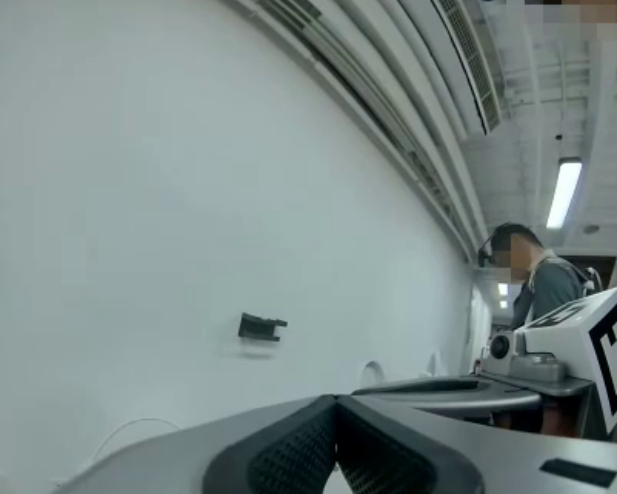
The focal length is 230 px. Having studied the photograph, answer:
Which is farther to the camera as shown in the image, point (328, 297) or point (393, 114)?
point (393, 114)

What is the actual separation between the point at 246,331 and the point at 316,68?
1416 millimetres

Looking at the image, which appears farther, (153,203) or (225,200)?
(225,200)

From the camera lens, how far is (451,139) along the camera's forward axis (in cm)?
145.1

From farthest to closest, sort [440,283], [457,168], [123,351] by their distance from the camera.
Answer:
1. [440,283]
2. [457,168]
3. [123,351]

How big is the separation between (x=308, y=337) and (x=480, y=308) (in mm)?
4296

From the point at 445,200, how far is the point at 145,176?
263.0 cm

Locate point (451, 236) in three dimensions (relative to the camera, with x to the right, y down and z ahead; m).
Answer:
(2.022, -0.204, 2.965)

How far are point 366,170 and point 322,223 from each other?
0.641 meters

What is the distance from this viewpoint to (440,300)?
251.8 cm

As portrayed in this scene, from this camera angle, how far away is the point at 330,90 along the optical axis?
135.9 centimetres

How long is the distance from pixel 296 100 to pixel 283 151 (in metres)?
0.346

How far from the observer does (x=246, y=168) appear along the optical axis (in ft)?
3.167

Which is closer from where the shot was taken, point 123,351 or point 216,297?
point 123,351

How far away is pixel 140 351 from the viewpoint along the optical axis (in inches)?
24.45

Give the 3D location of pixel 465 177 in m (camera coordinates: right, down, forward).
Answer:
(1.347, -0.651, 1.766)

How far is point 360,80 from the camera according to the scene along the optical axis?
4.365ft

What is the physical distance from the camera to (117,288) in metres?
0.609

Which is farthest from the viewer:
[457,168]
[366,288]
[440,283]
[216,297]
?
[440,283]

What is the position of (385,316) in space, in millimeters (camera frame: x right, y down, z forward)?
(567, 506, 1597)

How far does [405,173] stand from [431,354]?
2.022 metres

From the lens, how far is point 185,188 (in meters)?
0.790

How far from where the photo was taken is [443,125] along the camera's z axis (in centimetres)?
136.6
